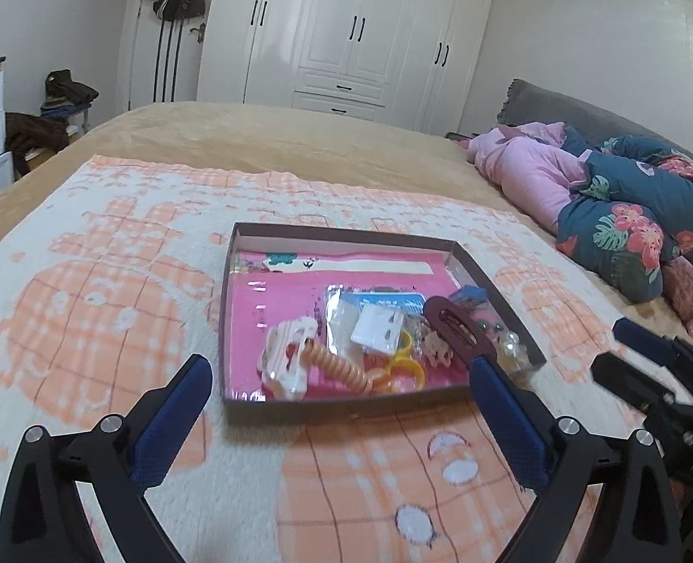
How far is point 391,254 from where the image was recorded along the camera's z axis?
1.367 feet

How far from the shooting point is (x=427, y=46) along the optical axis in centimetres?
211.7

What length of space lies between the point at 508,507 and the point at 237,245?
376mm

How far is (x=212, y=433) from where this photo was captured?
0.189 meters

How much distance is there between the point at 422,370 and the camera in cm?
26.2

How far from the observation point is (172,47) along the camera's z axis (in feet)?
6.577

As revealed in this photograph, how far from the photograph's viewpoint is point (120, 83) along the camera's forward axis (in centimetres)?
204.0

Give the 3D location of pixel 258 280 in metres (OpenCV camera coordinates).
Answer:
(-0.094, -0.001, 0.329)

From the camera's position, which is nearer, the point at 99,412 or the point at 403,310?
the point at 99,412

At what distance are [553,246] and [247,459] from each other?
0.796 metres

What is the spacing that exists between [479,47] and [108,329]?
129.20 inches

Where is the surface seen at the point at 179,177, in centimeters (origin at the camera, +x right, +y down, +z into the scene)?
(-29.8, -18.5, 49.0)

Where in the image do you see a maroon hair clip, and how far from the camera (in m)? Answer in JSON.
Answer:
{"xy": [457, 324], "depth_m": 0.297}

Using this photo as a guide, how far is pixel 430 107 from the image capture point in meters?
2.496

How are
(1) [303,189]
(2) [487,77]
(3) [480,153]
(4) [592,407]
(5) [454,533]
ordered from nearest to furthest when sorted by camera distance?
(5) [454,533]
(4) [592,407]
(1) [303,189]
(3) [480,153]
(2) [487,77]

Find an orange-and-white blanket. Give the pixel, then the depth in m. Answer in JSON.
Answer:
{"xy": [81, 330], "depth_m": 0.207}

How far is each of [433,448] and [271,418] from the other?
0.126 m

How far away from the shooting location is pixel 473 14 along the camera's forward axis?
76.08 inches

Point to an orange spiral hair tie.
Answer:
(339, 368)

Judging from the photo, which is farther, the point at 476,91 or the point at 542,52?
the point at 476,91

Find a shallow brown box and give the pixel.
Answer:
(231, 314)
